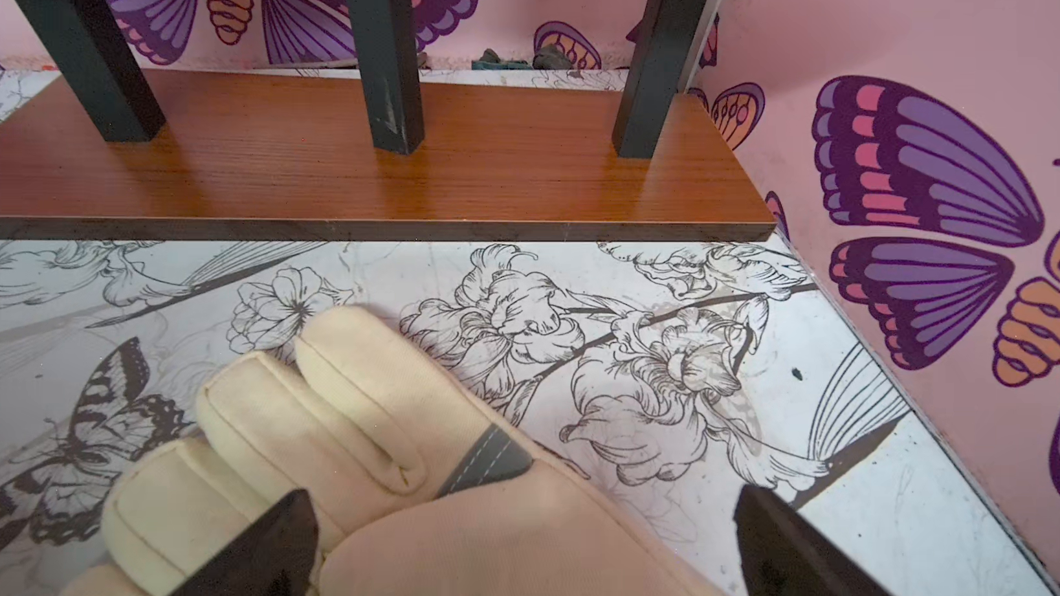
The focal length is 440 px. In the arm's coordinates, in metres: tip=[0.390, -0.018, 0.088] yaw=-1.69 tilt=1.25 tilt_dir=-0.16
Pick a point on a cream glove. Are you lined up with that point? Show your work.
Cream glove: pixel (489, 556)
Going straight down, the gripper lands at: (511, 580)
Error right in the image: about -0.008 m
Error up in the image: about 0.006 m
Image right, in the arm's axes = (cos(yaw), sin(yaw)) = (cos(-1.69), sin(-1.69)) = (-0.119, -0.993)
Image up, in the arm's axes = (-sin(yaw), cos(yaw)) = (0.993, -0.119)
Move = error right * image right + error up * image up = -0.008 * (-0.119, -0.993) + 0.006 * (0.993, -0.119) = (0.007, 0.007) m
New position = tip + move = (0.390, -0.018) + (0.007, 0.007) = (0.397, -0.011) m
Distance to move = sqrt(0.007^2 + 0.007^2) = 0.010 m
Lined up (within 0.02 m)? 0.010 < 0.02, so yes
